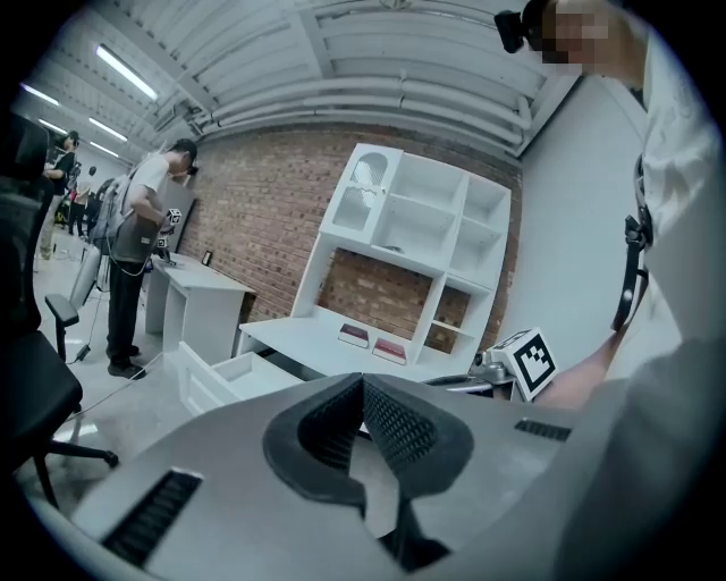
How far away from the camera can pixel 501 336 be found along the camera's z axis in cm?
96.7

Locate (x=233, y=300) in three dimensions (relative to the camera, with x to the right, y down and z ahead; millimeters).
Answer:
(-956, 85, 1095)

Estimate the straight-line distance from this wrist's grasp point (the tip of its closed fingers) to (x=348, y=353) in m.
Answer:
0.666

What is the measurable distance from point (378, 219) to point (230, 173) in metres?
2.024

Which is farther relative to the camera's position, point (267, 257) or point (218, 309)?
point (267, 257)

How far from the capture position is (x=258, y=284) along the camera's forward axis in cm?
132.2

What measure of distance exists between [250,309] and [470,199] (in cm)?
193.2

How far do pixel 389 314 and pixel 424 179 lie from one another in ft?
3.190

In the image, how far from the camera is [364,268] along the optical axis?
1184 mm

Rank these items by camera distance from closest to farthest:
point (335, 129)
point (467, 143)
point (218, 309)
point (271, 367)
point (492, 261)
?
point (271, 367)
point (492, 261)
point (218, 309)
point (467, 143)
point (335, 129)

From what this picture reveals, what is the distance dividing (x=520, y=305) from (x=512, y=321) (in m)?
0.118

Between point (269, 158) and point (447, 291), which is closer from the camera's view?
point (447, 291)

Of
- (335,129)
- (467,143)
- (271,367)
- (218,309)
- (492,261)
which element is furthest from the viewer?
(335,129)

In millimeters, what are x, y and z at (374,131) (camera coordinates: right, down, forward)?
(121, -1492, 1276)

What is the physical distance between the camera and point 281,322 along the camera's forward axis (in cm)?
78.5

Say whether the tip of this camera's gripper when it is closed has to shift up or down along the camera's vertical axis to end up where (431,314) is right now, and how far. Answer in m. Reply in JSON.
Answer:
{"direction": "down", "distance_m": 0.076}

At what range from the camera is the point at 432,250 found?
1057mm

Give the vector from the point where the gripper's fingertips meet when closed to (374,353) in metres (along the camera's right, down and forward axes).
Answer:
(0.055, 0.267, 0.702)

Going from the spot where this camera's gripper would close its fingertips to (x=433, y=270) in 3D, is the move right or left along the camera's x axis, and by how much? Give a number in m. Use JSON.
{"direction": "right", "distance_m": 0.372}

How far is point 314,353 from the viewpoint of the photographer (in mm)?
609

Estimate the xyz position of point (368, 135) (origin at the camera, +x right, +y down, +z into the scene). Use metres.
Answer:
(0.056, -1.428, 1.279)

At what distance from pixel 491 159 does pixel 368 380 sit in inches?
77.36

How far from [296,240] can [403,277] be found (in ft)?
2.863

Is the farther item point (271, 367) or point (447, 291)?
point (447, 291)

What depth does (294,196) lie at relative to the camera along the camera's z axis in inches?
52.07

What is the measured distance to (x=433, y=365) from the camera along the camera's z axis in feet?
2.993

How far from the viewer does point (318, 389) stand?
85 mm
